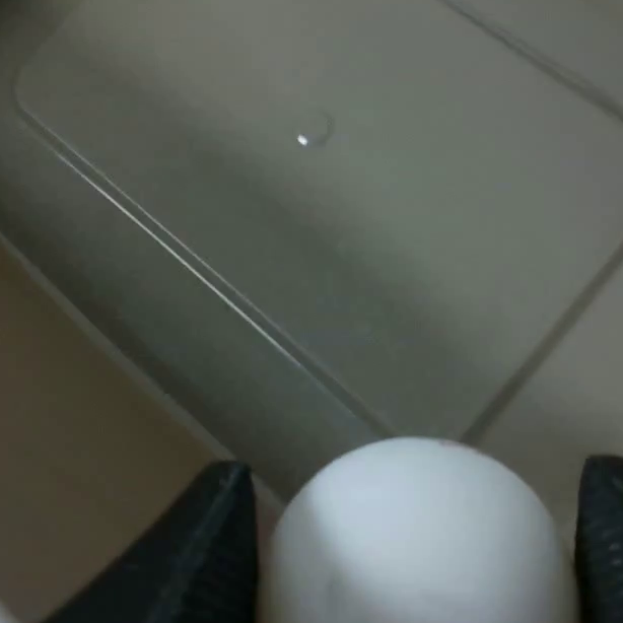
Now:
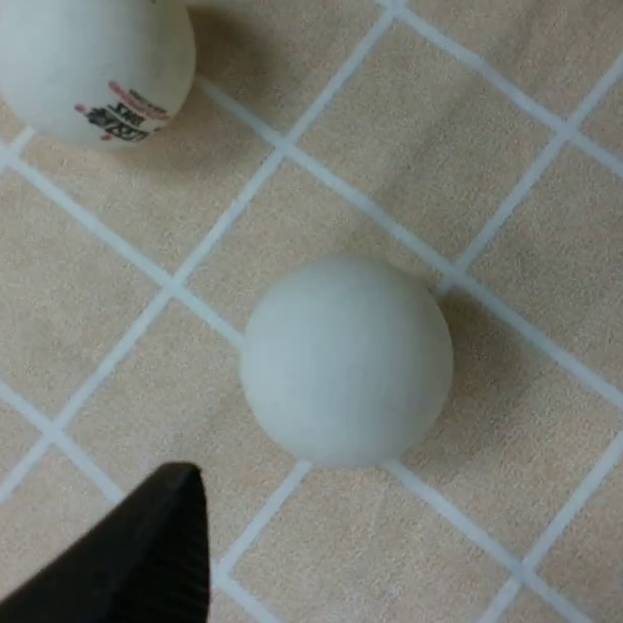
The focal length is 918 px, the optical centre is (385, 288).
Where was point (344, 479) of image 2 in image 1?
out of view
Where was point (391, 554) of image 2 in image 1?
out of view
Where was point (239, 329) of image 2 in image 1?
out of view
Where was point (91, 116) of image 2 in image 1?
out of view
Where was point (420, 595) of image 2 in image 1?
out of view
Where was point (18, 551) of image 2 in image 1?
out of view
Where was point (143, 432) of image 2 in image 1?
out of view
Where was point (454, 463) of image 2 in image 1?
out of view
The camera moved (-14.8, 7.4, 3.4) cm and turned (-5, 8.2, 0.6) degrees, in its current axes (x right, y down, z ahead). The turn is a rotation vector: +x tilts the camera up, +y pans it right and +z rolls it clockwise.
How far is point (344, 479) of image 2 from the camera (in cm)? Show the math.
Same point in image 1: out of view, so can't triangulate
Depth by eye ≈ 19.2 cm
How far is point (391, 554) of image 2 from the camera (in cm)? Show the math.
Same point in image 1: out of view, so can't triangulate
Depth by eye ≈ 18.9 cm
